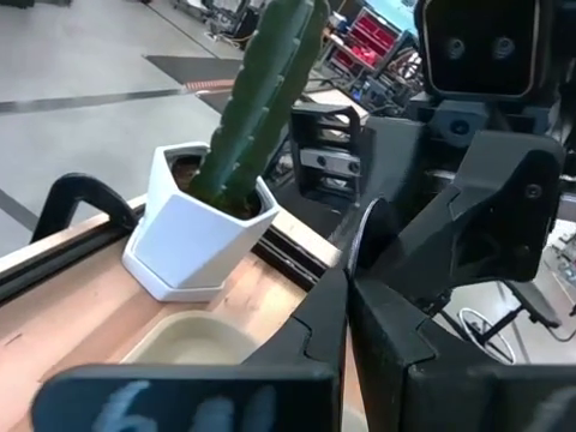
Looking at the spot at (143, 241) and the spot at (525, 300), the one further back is the spot at (525, 300).
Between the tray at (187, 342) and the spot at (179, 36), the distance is 4.991 meters.
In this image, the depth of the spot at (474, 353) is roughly 0.060 meters.
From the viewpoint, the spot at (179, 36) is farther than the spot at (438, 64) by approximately 4.535 meters.
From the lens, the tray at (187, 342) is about 0.412 meters away.
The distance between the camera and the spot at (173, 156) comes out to 0.428 meters.
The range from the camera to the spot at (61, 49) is 2.843 meters.
